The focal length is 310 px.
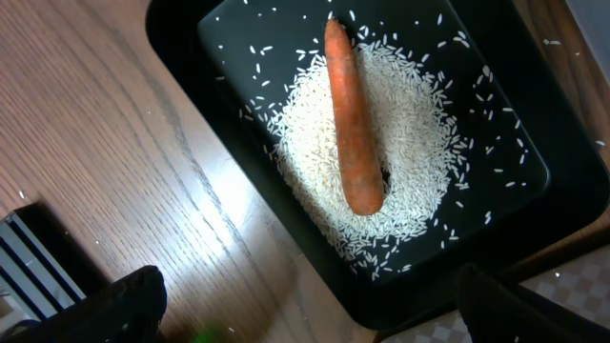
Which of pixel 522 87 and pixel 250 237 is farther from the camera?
pixel 250 237

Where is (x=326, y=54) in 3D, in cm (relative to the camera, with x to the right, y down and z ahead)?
(1.2, -7.7, 20.3)

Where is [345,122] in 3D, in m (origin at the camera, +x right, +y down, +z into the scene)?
(0.025, -0.033, 0.206)

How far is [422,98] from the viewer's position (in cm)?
22.0

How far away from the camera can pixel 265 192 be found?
215 millimetres

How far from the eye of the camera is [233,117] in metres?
0.231

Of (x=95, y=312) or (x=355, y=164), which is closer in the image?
(x=95, y=312)

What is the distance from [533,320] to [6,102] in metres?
0.362

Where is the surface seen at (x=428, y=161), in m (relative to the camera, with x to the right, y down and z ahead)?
(0.089, -0.008, 0.228)

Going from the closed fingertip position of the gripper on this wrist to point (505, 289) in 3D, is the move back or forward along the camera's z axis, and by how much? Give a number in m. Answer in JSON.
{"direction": "back", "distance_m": 0.022}

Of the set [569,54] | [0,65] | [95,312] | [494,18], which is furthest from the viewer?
[0,65]

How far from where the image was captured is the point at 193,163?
249 mm

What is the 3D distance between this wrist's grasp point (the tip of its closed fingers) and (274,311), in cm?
19.8

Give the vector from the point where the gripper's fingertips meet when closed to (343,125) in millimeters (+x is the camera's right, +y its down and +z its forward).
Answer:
(25, -65, 112)

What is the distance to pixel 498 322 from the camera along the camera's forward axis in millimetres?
75

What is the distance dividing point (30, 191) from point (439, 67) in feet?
1.150

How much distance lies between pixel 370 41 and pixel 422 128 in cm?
7.2

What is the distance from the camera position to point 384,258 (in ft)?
0.810

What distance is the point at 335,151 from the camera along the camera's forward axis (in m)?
0.232

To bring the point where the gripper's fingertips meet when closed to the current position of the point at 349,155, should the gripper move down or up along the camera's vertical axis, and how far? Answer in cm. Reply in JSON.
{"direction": "up", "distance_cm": 4.5}

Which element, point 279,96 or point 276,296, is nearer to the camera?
point 279,96

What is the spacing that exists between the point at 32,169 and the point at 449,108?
0.343 meters

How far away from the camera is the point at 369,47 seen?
0.705ft

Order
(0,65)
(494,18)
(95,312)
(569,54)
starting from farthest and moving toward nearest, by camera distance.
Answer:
(0,65) → (569,54) → (494,18) → (95,312)

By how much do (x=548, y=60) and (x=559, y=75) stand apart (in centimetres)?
1.4

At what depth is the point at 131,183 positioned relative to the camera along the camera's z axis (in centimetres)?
25.7

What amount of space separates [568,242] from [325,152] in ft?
0.642
